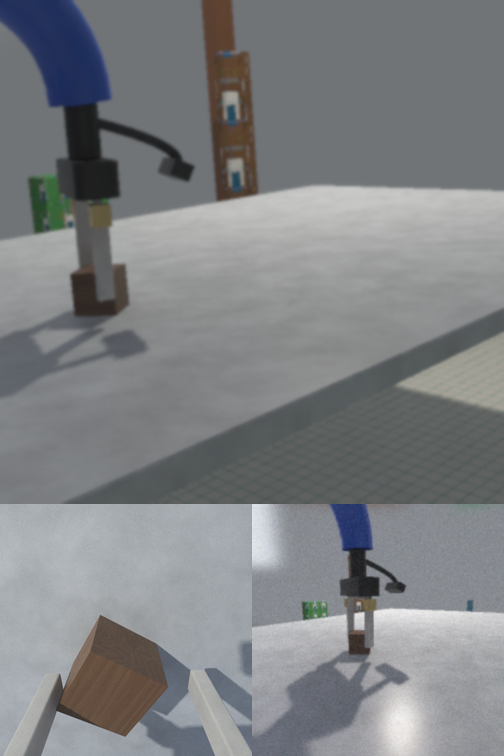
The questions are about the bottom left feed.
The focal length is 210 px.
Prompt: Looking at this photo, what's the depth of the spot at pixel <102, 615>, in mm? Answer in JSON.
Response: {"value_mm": 178}

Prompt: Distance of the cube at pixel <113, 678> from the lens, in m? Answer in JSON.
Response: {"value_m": 0.136}

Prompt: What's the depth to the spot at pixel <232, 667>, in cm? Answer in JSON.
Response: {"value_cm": 20.3}

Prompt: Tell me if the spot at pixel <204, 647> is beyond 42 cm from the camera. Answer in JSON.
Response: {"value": false}

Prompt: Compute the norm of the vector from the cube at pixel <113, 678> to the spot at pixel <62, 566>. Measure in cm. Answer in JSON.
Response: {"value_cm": 9.3}

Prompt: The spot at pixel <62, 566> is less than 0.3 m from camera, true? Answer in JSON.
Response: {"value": true}

